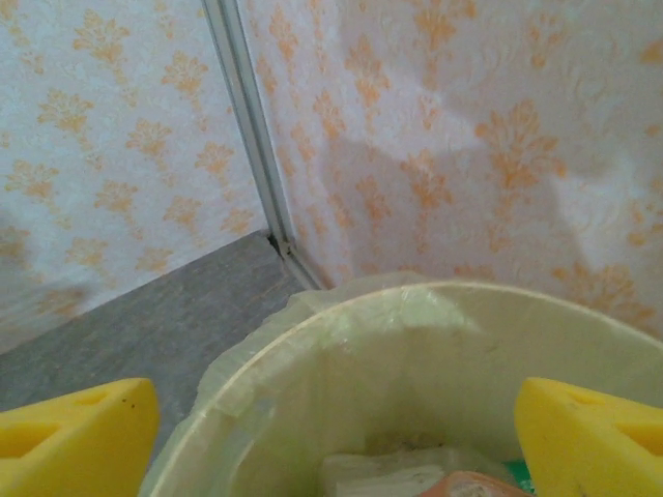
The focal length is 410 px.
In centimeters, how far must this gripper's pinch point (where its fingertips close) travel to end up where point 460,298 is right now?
13.9

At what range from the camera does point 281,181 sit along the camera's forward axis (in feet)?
2.083

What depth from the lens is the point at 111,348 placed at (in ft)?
1.854

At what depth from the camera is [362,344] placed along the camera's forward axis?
8.92 inches

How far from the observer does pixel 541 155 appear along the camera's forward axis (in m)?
0.207

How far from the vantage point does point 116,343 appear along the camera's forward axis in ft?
1.875

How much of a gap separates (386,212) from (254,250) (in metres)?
0.350

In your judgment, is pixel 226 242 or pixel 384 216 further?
pixel 226 242

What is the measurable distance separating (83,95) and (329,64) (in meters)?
0.309

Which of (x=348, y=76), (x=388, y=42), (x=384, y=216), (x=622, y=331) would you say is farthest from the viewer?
(x=384, y=216)

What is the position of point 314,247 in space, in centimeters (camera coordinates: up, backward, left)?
(-0.5, -64.6, 3.4)

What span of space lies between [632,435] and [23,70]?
0.563 meters

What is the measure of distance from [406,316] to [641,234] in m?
0.116

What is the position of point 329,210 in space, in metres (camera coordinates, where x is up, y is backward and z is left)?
(0.043, -0.510, 0.007)

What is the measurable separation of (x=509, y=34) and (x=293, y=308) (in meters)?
0.172

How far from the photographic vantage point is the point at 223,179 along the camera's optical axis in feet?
2.031

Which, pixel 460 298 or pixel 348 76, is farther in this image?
pixel 348 76

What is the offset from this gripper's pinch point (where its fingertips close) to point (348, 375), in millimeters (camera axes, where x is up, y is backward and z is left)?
(-41, -145, -7)

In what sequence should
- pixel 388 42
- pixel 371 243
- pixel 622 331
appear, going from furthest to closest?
pixel 371 243 > pixel 388 42 > pixel 622 331

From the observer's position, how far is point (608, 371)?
199 mm

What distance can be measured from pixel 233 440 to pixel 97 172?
0.455 metres

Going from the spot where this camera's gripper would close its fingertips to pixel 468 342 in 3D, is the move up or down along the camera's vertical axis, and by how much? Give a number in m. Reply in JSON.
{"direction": "down", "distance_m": 0.022}

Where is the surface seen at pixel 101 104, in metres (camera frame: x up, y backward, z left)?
(0.168, -0.477, 0.279)

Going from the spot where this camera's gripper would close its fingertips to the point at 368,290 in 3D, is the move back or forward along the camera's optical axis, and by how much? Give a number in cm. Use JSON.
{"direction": "forward", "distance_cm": 12.2}

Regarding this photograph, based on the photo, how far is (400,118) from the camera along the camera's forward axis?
298 millimetres

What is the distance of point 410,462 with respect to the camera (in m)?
0.279

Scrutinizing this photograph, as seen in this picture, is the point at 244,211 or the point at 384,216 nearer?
the point at 384,216
